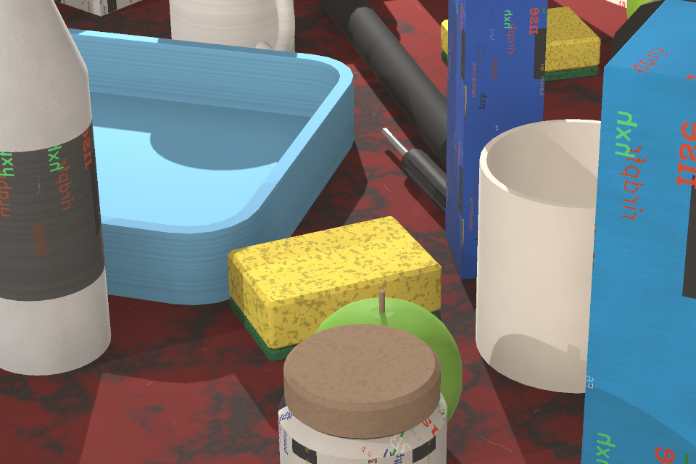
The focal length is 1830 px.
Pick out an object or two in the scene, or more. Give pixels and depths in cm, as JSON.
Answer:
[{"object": "sponge", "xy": [326, 279], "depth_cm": 85.6}]

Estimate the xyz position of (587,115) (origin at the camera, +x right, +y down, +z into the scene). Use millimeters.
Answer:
(143, -69, 1087)

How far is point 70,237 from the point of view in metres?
0.819

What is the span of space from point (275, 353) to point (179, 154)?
0.225m

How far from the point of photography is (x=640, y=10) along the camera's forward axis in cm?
84.6

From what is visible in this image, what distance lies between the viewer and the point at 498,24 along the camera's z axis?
85.4 cm

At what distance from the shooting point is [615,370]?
0.687m

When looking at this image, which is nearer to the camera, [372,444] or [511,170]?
[372,444]

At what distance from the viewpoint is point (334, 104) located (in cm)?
101.0

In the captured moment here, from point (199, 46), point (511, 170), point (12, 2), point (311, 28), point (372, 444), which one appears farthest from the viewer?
point (311, 28)

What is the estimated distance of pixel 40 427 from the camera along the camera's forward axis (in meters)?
0.809

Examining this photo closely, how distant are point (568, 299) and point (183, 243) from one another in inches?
7.68

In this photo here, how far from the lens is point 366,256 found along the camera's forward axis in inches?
34.46

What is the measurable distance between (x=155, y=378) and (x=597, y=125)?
238mm

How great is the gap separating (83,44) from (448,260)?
0.988ft

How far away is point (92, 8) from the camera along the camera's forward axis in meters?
1.239

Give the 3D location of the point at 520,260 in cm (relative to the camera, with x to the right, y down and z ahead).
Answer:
(7.6, 1.3, 80.6)

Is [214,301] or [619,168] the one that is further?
[214,301]
